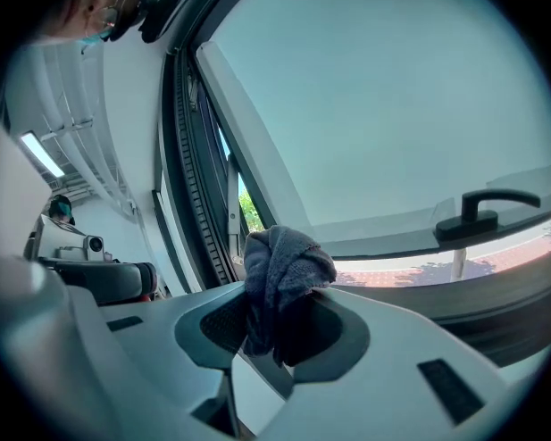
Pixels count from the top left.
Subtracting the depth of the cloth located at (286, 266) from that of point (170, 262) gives 204.8 cm.
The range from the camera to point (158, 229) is 209.8 cm.
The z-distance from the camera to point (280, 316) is 7.5 cm.
